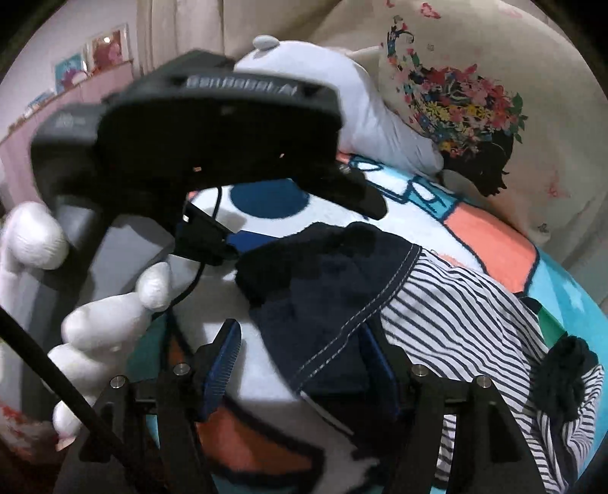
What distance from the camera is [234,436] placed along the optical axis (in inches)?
3.67

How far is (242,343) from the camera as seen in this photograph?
0.442ft

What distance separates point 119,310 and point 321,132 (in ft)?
0.307

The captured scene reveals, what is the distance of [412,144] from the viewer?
10.27 inches

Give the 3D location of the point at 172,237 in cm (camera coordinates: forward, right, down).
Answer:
(8.1, -5.0, -0.9)

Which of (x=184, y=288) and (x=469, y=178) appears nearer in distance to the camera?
(x=184, y=288)

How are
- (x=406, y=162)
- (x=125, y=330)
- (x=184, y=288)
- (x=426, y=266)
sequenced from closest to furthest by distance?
(x=125, y=330)
(x=426, y=266)
(x=184, y=288)
(x=406, y=162)

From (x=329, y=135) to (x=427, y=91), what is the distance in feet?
0.758

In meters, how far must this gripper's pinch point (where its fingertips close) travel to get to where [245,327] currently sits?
0.039

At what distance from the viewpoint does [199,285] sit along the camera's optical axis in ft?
0.546

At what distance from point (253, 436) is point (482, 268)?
227 mm

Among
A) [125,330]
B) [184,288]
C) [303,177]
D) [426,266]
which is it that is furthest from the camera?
[184,288]

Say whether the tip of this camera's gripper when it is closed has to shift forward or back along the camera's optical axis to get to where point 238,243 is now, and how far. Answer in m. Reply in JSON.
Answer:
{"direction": "forward", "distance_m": 0.033}

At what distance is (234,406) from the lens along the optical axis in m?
0.106

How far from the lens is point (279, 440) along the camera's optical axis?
0.303 ft

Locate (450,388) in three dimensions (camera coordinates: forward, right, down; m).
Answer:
(0.063, 0.055, 0.047)

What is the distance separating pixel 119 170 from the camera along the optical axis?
0.057 m

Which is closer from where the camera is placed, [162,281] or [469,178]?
[162,281]

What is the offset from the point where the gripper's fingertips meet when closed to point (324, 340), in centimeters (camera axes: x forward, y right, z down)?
(-3.1, 1.0, -0.1)

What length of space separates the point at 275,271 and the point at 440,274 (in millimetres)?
102

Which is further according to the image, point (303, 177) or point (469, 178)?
point (469, 178)

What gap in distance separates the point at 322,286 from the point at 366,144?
10.48 inches

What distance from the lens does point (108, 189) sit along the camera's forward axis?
2.41 inches

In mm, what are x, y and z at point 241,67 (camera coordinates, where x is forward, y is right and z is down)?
(318, -111, -366)

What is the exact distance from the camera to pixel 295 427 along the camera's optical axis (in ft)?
0.321

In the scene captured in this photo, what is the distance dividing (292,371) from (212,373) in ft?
0.122

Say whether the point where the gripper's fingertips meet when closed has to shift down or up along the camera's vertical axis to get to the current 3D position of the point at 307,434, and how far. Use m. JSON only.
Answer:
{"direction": "down", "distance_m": 0.052}
